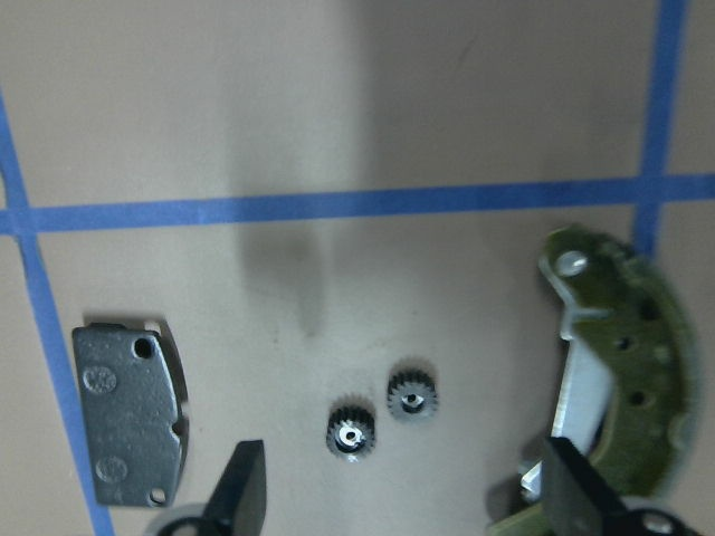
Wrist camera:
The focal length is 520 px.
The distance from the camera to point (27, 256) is 8.2 in.
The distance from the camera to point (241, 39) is 7.1 in.
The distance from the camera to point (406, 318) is 8.5 in.
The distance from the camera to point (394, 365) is 8.8 in.
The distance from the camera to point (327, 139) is 7.6 in.
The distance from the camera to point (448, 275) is 8.2 in.
